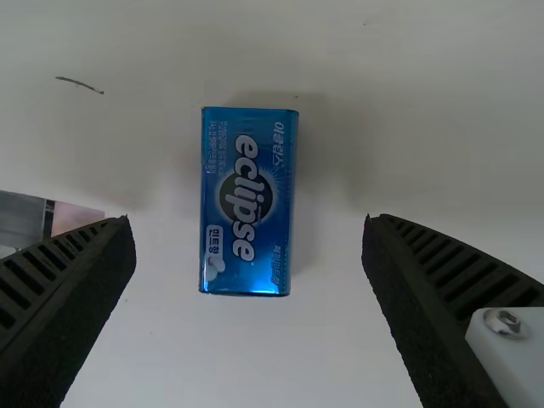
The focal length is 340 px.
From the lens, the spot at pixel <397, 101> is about 0.15 meters away.
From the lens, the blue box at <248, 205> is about 0.13 meters away.
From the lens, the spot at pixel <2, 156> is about 0.16 meters away.
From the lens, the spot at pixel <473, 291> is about 0.07 meters away.
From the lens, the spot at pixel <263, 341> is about 0.17 meters away.
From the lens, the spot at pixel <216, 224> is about 0.13 meters away.
